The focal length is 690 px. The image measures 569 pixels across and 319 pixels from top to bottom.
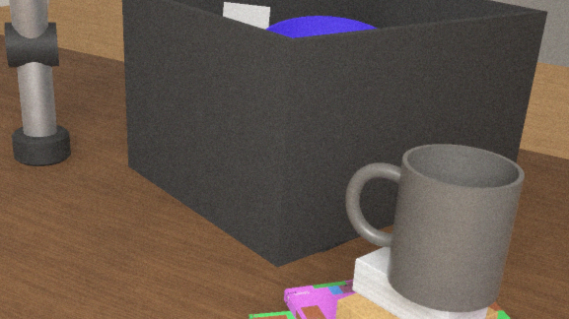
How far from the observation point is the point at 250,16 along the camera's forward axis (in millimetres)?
825

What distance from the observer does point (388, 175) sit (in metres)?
0.46

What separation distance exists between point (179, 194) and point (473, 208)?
0.45 m

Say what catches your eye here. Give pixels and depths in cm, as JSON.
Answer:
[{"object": "mug", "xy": [445, 223], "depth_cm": 41.5}]

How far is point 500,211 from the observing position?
41.3 cm

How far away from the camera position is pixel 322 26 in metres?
0.84

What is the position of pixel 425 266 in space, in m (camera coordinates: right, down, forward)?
(0.088, 0.067, 0.430)

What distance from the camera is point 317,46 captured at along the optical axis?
609 millimetres

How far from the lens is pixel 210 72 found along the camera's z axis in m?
0.69

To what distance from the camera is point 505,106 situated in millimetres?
841

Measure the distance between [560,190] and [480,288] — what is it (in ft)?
1.69

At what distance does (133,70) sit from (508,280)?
47.6 cm

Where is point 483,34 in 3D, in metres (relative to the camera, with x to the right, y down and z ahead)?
(0.218, -0.136, 0.763)

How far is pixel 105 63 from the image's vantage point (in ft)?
4.40
